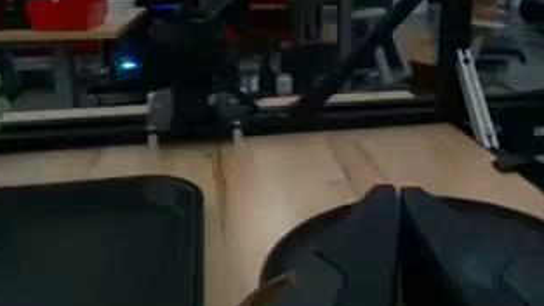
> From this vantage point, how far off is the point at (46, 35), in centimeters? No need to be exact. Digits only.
209
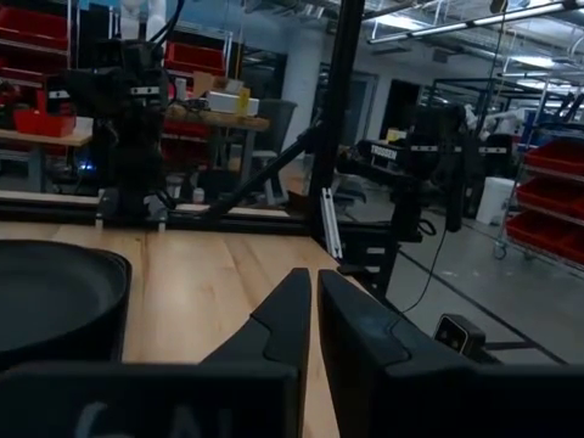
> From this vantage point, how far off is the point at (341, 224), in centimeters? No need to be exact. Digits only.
86
